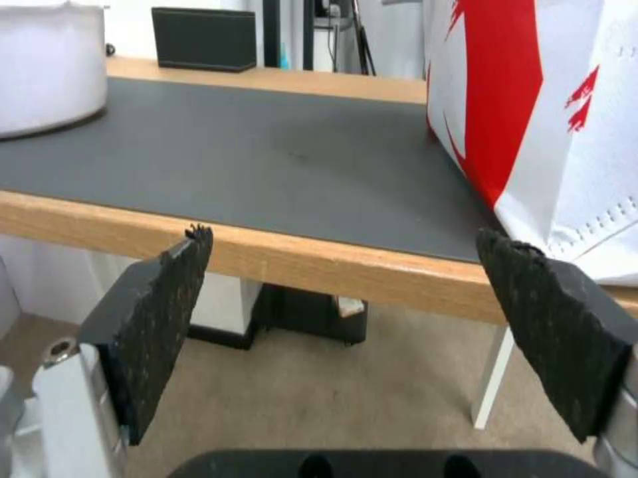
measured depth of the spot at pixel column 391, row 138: 41.6cm.
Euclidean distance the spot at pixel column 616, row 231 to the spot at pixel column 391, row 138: 26.2cm.
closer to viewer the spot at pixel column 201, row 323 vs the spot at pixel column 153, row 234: The spot at pixel column 153, row 234.
